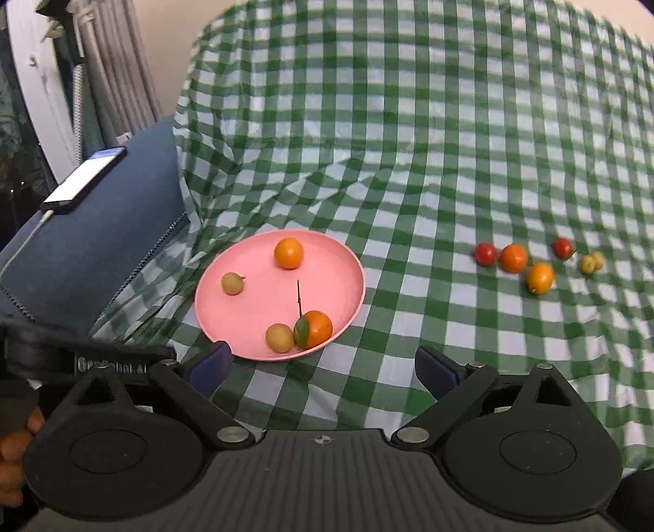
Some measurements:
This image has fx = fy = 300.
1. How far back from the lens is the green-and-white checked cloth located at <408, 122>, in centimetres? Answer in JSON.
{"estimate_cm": 53.7}
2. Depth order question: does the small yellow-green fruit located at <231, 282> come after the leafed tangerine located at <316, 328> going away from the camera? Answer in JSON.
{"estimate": true}
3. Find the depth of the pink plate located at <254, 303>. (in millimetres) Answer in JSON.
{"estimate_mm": 359}
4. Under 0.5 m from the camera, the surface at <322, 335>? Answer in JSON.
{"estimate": true}
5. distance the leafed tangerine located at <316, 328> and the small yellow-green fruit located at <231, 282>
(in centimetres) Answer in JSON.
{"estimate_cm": 13.3}
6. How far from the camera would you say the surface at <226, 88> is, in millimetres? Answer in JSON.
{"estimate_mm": 527}
